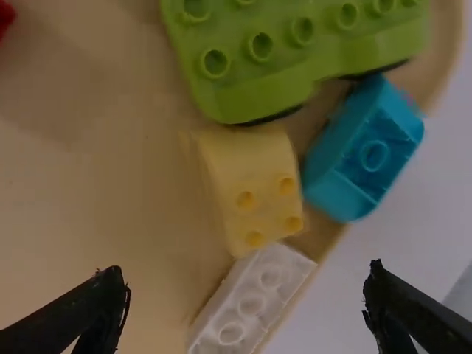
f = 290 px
### Which way would you flick the teal block at pixel (364, 147), left or right from the camera's view, to shrink its gap to the white block at pixel (254, 299)?
a) right
b) left
b)

### If the teal block at pixel (364, 147) is handed over to where the green block at pixel (251, 59) sits, which way does it travel in the image, right or left?
a) left
b) right
a)

### Relative to the white block at pixel (254, 299), does the green block at pixel (251, 59) belong to the background or the foreground of the shot?
a) the background
b) the foreground
b)

### Viewed upside down, would the green block at pixel (251, 59) look lower in the photo than the yellow block at pixel (259, 195)?
a) no
b) yes
b)

